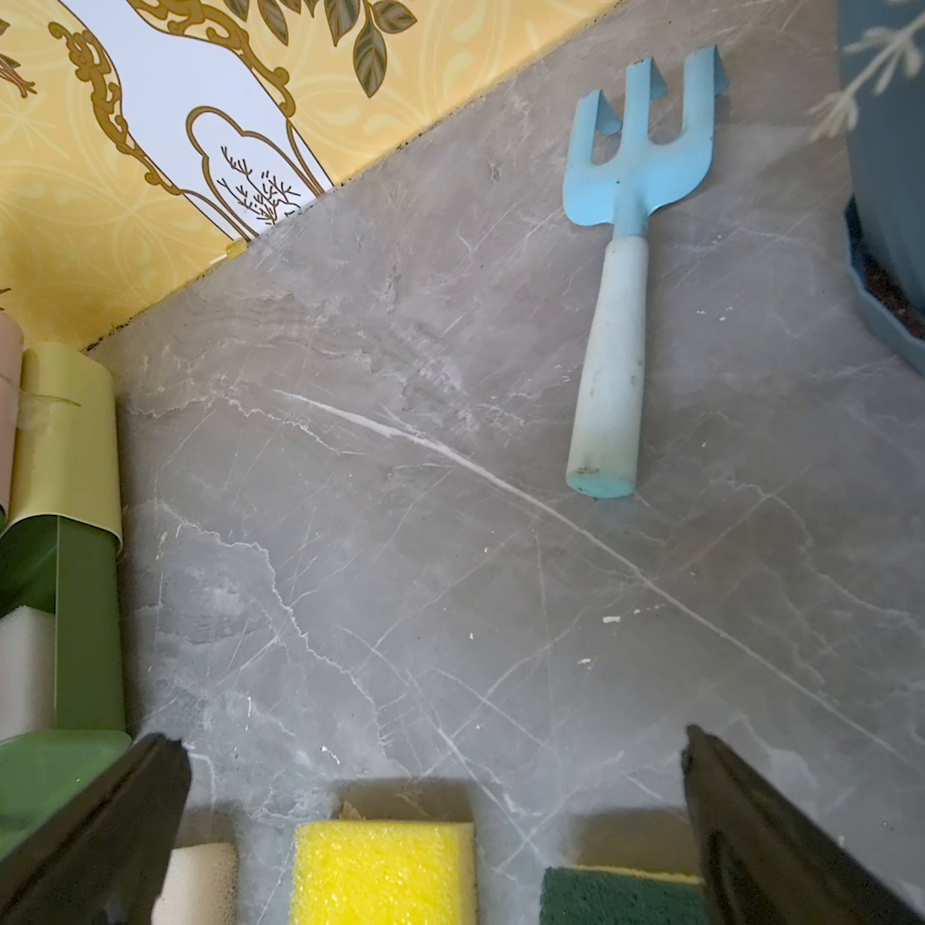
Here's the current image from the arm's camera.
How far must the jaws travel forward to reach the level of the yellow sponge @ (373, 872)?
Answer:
The yellow sponge @ (373, 872) is 4.4 cm ahead.
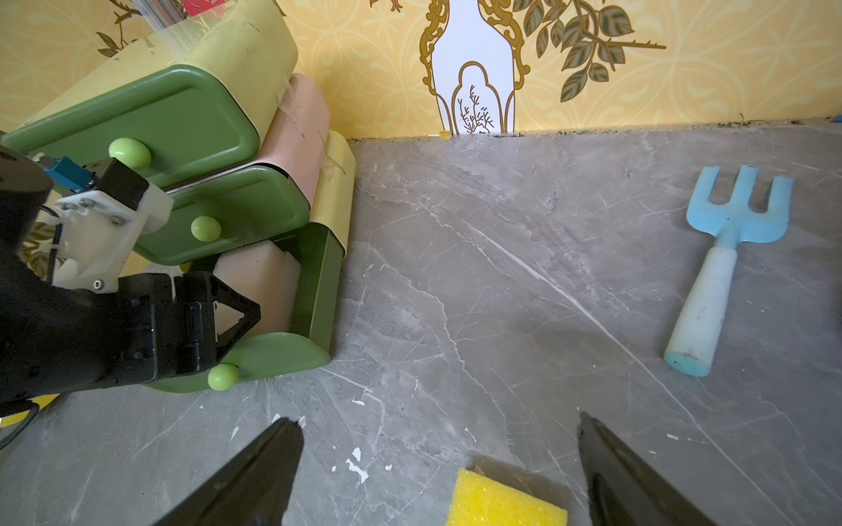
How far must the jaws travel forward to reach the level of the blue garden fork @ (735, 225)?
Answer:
The blue garden fork @ (735, 225) is 17.3 cm ahead.
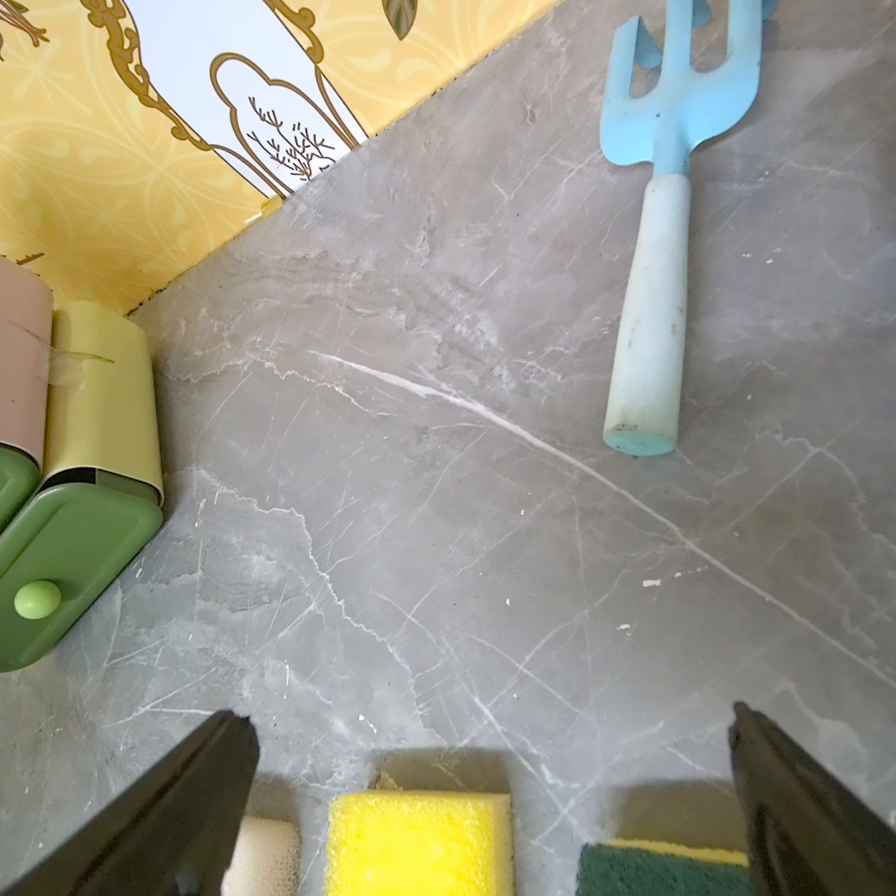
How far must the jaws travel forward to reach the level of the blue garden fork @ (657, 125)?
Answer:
The blue garden fork @ (657, 125) is 18.2 cm ahead.
